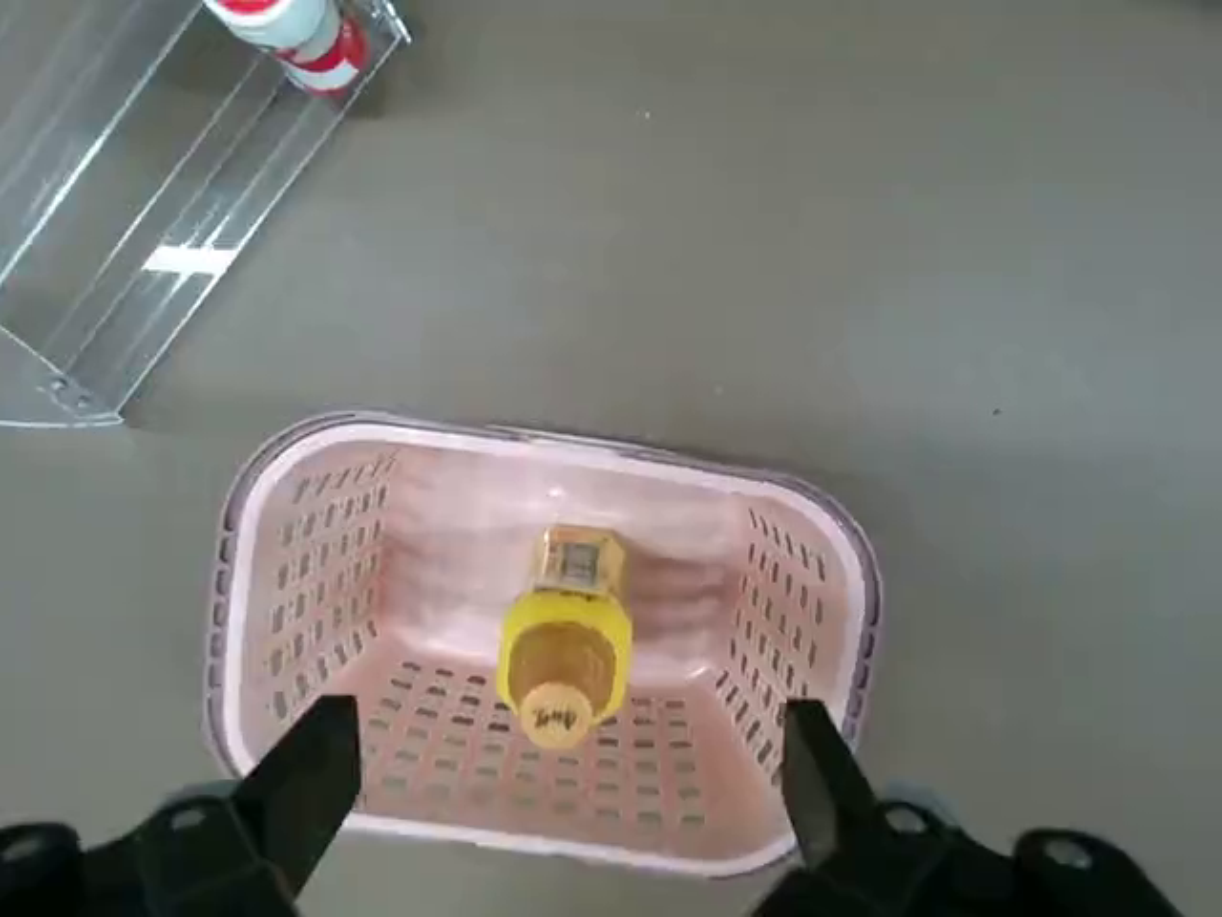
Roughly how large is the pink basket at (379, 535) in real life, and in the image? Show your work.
Actual size ≈ 29.9 cm
Opposite edges: (214, 600), (868, 686)
Apparent size = √((868 - 214)² + (686 - 600)²) = 660 px
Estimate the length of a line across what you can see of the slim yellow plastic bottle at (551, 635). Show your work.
Actual size ≈ 5.9 cm
Opposite edges: (503, 629), (631, 645)
Apparent size = √((631 - 503)² + (645 - 629)²) = 129 px
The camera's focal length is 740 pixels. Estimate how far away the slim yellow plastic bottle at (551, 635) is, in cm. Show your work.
Depth = focal length · actual size / apparent size = 740 · 5.9 / 129 = 33.8 cm
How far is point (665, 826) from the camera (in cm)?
37.5
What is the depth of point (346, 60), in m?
0.412
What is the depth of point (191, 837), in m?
0.093
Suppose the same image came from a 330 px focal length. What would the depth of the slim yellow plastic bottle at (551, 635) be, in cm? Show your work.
Depth = focal length · actual size / apparent size = 330 · 5.9 / 129 = 15.1 cm
